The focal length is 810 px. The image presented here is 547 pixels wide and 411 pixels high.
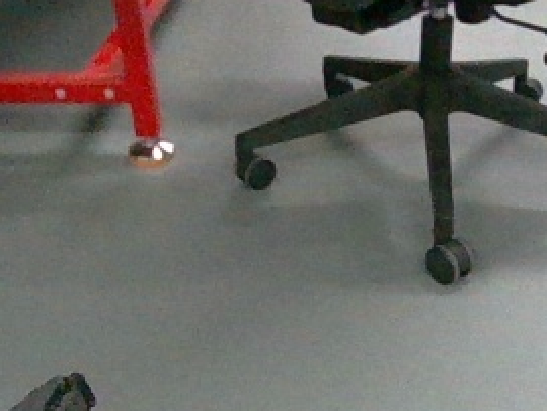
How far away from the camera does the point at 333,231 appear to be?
46.96 inches

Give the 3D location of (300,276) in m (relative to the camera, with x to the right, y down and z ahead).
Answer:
(0.038, 0.097, 1.101)

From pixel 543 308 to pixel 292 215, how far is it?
0.405 m

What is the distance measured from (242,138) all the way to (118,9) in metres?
0.275

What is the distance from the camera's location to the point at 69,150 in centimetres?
145.5

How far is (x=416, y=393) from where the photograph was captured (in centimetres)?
90.4

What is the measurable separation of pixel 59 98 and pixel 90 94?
0.169 feet

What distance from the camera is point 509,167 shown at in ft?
4.384

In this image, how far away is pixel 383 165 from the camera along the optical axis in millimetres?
1364

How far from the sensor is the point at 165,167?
1387mm

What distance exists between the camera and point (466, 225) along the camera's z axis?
118.5cm

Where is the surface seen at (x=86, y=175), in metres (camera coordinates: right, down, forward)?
(-0.309, -0.050, 1.377)

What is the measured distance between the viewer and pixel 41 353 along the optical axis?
991mm

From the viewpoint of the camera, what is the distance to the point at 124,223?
4.055 ft

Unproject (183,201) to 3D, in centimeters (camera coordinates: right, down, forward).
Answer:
(-14.0, -0.6, 128.9)
